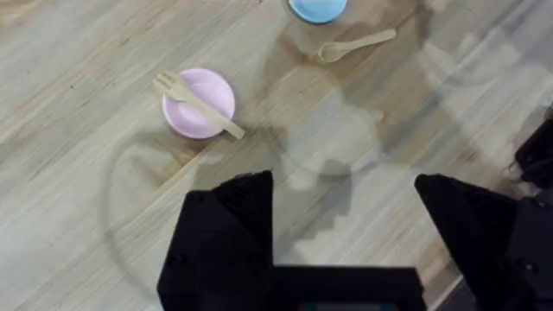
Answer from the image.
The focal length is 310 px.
Input: Say whether the pink plate at pixel (212, 89) is located less than 6 inches from the camera that shot this.
Output: nope
Input: Which object has the greater depth, point (448, 274) or point (217, 145)?
Output: As for point (448, 274) and point (217, 145), the farther away is point (448, 274).
Input: Estimate how far from the lens point (415, 64) is.
Output: The image puts point (415, 64) at a depth of 16.6 inches.
Input: What depth would a depth sensor at the camera report for point (150, 166)?
Output: From the viewpoint of this photo, point (150, 166) is 13.8 inches away.
